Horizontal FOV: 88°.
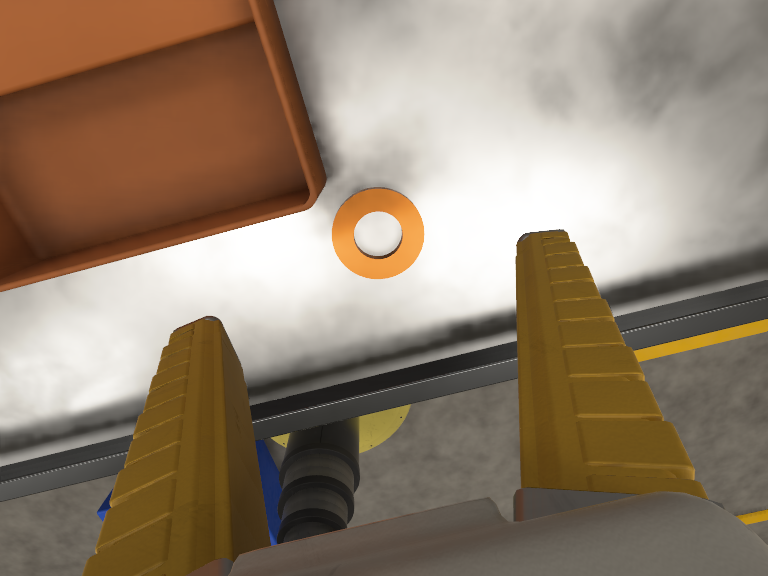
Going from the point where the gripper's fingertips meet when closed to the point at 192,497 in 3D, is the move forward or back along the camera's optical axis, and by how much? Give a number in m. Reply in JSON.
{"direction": "back", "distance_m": 0.093}

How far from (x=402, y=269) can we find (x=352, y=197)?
0.214ft

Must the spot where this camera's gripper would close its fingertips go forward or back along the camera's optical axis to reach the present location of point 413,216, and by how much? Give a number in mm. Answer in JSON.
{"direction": "forward", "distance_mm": 120}

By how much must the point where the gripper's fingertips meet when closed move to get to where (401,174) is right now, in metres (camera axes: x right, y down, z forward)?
(0.017, -0.088, 0.116)

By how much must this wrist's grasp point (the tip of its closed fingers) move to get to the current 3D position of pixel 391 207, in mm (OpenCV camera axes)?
(10, -64, 117)

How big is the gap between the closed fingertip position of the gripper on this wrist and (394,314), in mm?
160

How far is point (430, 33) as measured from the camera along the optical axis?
0.252m

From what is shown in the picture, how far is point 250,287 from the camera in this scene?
0.312m

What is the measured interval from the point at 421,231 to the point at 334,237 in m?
0.064

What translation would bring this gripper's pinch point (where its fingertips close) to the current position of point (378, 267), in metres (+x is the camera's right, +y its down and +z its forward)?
(0.000, -0.022, 0.134)

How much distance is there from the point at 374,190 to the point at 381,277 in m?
0.065

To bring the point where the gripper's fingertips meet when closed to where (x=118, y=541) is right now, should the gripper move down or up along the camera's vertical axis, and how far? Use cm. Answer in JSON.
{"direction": "down", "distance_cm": 3.7}

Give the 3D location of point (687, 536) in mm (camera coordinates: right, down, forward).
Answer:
(30, 24, 39)

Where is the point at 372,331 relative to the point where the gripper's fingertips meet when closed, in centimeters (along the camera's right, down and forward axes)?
(-0.5, 2.9, 16.4)

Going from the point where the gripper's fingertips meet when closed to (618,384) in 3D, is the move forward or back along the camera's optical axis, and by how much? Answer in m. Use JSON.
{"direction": "back", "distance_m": 0.095}

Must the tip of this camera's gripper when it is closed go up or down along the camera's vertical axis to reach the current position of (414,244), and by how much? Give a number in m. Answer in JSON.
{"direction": "up", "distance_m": 0.039}

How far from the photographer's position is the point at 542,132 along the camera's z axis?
0.279 meters

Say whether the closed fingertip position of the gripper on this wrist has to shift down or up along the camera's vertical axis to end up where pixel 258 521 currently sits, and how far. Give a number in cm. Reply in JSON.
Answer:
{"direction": "down", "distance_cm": 4.5}

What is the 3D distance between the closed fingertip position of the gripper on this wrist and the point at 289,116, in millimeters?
109

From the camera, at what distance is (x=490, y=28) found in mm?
253
